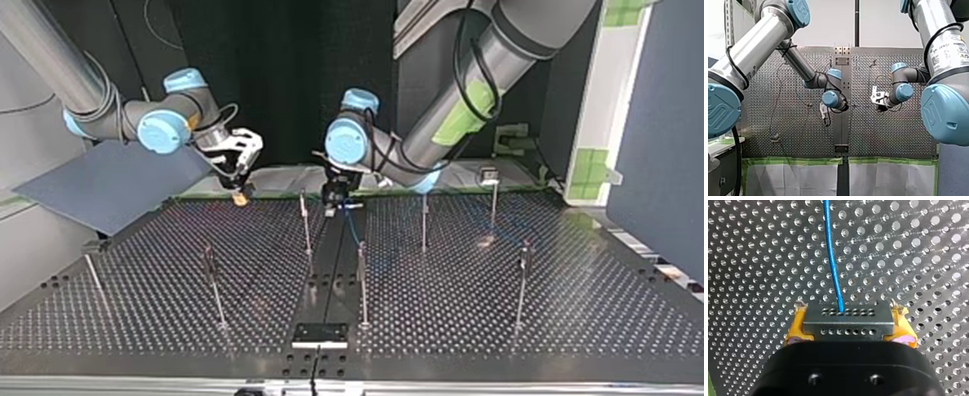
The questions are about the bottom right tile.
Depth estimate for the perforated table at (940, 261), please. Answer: about 10.3 in
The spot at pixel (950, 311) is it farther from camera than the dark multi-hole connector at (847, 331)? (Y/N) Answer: Y
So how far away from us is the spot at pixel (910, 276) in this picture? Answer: about 10.9 in
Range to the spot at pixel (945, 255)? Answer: about 10.1 in
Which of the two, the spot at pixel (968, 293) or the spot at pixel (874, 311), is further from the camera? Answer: the spot at pixel (968, 293)
